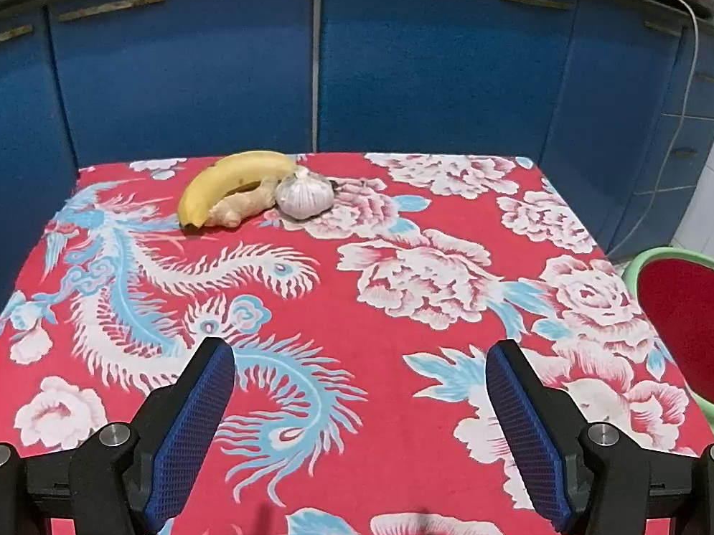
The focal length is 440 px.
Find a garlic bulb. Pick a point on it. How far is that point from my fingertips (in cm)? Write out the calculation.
Where the fingertips would meet: at (363, 344), depth ≈ 13.1 cm
Garlic bulb: at (303, 193), depth ≈ 40.1 cm
Forward = object depth − fingertip depth = 40.1 − 13.1 = 27.0 cm
Right of the fingertips ≈ -5.5 cm
Down from the fingertips ≈ -6.7 cm
Distance = √(forward² + right² + down²) = √(27.0² + (-5.5)² + (-6.7)²) = 28.4 cm
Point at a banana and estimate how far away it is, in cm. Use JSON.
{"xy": [240, 170], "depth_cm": 43.7}
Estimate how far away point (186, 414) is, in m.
0.08
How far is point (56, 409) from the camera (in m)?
0.23
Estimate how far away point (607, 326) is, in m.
0.32
